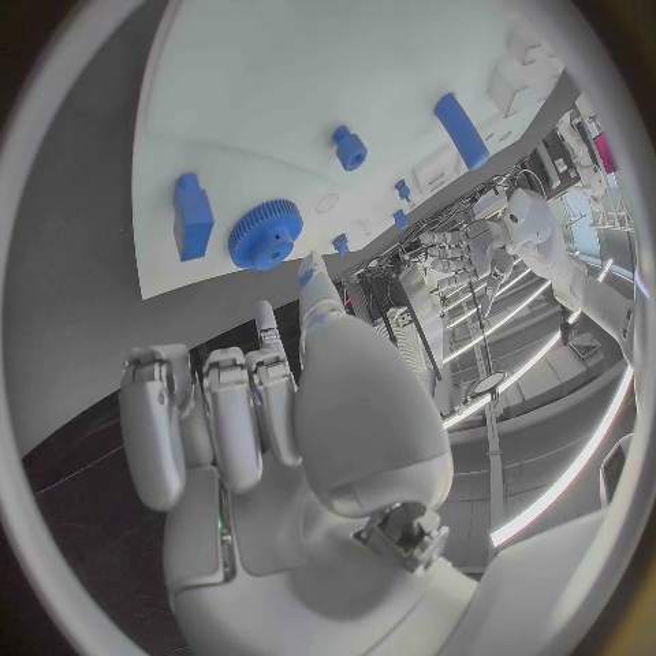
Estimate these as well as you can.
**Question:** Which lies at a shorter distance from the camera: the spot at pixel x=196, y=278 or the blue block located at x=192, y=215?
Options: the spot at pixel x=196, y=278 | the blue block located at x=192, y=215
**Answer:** the blue block located at x=192, y=215

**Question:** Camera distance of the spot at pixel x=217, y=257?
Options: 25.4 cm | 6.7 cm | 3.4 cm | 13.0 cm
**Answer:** 13.0 cm

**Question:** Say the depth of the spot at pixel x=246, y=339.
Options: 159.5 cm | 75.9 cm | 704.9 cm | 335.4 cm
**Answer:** 75.9 cm

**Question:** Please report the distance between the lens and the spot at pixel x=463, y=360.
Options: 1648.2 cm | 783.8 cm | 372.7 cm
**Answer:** 372.7 cm

